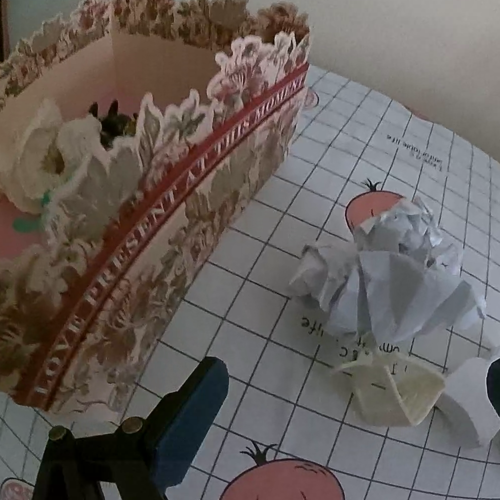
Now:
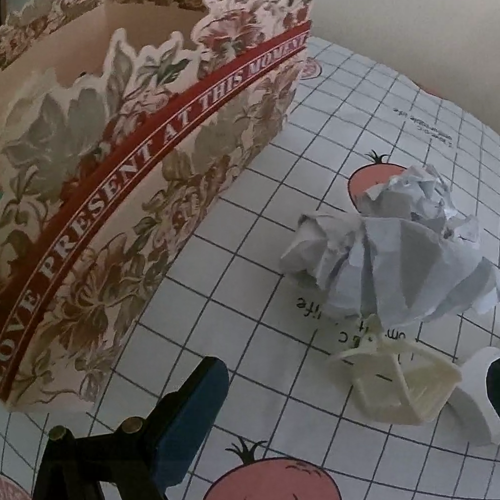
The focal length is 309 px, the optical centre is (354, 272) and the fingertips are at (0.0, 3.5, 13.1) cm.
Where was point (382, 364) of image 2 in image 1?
[376, 374]
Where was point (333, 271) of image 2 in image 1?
[333, 296]
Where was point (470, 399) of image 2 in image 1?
[458, 406]
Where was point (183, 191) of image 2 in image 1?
[200, 225]
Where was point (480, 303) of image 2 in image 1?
[462, 320]
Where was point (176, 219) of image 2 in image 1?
[194, 249]
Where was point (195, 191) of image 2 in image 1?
[210, 224]
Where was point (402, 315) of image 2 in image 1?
[392, 332]
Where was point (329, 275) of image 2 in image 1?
[330, 299]
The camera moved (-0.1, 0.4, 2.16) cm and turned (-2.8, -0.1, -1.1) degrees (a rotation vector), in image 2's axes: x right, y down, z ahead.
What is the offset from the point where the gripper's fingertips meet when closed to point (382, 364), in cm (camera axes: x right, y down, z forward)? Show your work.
Same point in image 1: (376, 374)
Lens distortion: small
Without the rotation = (376, 374) rotated by (2.8, 0.1, 1.1) degrees = (374, 358)
Shift in x = 374 - 382 = -8 px, too small to triangulate
Estimated depth ≈ 14.0 cm
Right of the camera = (x - centre x) · depth / focal length = (382 - 354) · 14.0 / 309 = 1.3 cm
Down from the camera = (y - centre y) · depth / focal length = (364 - 272) · 14.0 / 309 = 4.2 cm
From the fingertips = (right, down, depth) - fingertips = (1.3, 4.2, 14.0) - (0.0, 3.5, 13.1) = (1.3, 0.7, 0.9) cm
Between the fingers? maybe
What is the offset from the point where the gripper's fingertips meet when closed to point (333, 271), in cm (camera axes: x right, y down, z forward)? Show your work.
Same point in image 1: (333, 296)
Lens distortion: small
Without the rotation = (333, 296) rotated by (2.8, 0.1, 1.1) degrees = (333, 280)
Shift in y = 280 - 271 = 9 px, too small to triangulate
Estimated depth ≈ 11.2 cm
Right of the camera = (x - centre x) · depth / focal length = (333 - 354) · 11.2 / 309 = -0.8 cm
Down from the camera = (y - centre y) · depth / focal length = (271 - 272) · 11.2 / 309 = 0.0 cm
From the fingertips = (right, down, depth) - fingertips = (-0.8, 0.0, 11.2) - (0.0, 3.5, 13.1) = (-0.8, -3.5, -1.9) cm
Between the fingers? no
